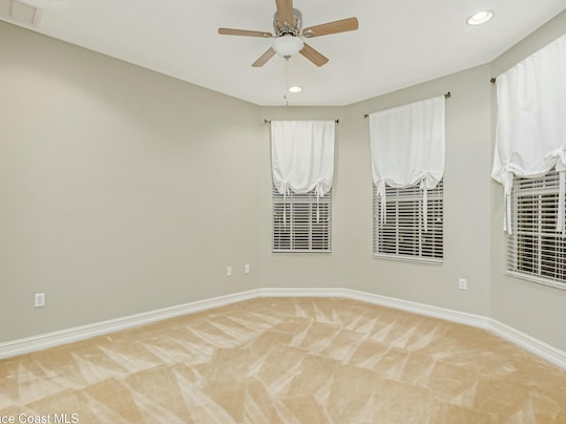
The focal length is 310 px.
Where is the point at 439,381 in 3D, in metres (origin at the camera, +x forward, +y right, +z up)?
(2.35, 1.16, -1.26)

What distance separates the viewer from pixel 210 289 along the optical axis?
4.14 metres

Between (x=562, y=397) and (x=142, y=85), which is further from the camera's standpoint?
(x=142, y=85)

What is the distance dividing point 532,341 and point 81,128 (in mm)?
4748

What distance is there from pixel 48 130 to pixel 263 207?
2.73m

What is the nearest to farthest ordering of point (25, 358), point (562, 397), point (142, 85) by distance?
point (562, 397) → point (25, 358) → point (142, 85)

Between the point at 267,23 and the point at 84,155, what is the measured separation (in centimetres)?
218

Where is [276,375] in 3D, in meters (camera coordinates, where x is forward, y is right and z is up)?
(2.40, -0.05, -1.26)

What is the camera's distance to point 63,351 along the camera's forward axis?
2.76m

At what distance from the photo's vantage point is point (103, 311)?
3203 mm

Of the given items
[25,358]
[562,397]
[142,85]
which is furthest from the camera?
[142,85]

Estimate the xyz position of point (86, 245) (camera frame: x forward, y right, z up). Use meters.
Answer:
(3.11, -1.99, -0.34)

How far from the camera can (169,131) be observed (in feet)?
12.3

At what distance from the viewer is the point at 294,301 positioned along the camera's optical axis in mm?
4394

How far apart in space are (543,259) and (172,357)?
341 centimetres

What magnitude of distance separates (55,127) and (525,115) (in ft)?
14.4

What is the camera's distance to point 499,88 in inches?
130

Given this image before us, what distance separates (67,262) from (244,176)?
2414 mm

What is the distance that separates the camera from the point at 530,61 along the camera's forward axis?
2.92 meters

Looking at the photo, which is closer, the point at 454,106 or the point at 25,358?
the point at 25,358

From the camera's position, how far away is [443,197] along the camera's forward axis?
12.6ft

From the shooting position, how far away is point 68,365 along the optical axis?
2.49 metres
